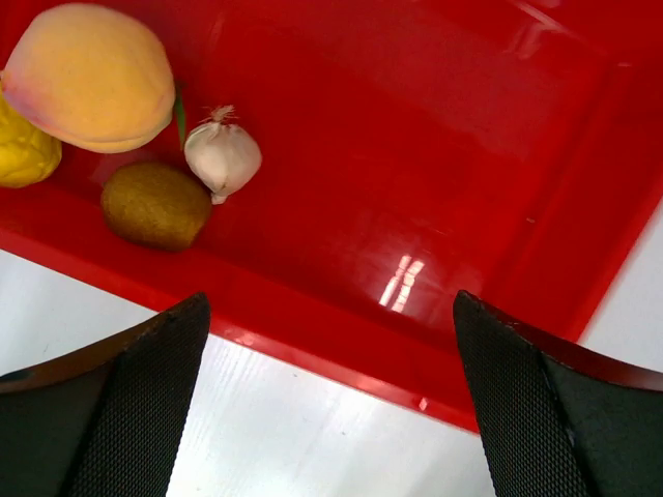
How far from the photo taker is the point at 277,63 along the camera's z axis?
0.919ft

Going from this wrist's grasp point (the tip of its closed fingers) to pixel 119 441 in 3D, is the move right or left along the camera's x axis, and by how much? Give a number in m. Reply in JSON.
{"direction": "left", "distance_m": 0.045}

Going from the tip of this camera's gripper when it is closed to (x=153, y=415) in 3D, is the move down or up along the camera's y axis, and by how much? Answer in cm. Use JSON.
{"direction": "down", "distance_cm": 2.6}

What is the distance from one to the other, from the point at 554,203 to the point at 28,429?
31.9 cm

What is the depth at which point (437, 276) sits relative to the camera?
31.4 centimetres

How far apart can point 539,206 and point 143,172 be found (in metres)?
0.28

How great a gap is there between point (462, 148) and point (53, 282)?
32.5 cm

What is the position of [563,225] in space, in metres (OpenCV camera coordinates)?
(0.160, -0.015, 0.278)

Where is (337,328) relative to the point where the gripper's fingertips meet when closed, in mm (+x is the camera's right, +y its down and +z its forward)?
(4, 41, 136)

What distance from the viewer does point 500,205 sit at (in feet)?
1.00

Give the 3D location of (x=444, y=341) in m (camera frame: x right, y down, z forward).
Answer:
(0.090, 0.076, 0.323)

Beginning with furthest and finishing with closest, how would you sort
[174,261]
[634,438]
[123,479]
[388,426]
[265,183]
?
[388,426] → [265,183] → [174,261] → [123,479] → [634,438]

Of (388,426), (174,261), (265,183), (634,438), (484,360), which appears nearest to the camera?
(634,438)

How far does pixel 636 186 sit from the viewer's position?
23.6 centimetres

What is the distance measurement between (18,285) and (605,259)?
1.343ft

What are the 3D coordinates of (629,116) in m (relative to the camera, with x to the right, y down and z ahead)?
(0.194, -0.085, 0.261)

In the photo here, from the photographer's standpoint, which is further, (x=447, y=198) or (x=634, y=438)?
(x=447, y=198)

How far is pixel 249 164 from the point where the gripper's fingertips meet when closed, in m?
0.14

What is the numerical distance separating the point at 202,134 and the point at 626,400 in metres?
0.25

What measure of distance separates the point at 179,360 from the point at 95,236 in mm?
174

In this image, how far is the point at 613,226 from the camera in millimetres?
239

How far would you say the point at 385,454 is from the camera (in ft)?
1.15

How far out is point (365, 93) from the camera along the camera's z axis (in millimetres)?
287

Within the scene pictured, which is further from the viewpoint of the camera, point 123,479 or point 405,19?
point 405,19

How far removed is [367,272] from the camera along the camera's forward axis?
31.1cm

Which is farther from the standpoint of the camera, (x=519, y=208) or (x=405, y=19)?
(x=519, y=208)

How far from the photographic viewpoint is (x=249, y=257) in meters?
0.30
